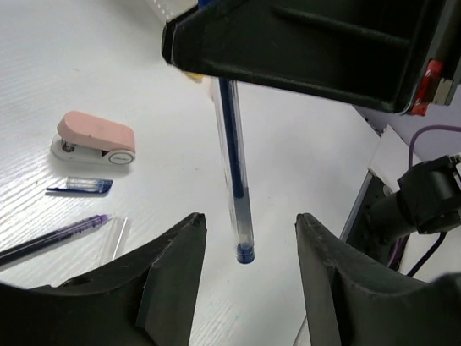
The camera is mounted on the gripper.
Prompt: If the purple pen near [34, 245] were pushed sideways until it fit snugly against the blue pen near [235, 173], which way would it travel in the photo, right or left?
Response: right

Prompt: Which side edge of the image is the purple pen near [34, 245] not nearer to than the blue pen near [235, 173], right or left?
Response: right

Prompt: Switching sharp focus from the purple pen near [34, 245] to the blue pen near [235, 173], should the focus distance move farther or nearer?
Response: nearer

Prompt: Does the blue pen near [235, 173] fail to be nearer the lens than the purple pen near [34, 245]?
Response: no

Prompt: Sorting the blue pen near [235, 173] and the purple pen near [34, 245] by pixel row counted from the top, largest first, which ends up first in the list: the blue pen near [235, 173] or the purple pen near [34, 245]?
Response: the purple pen

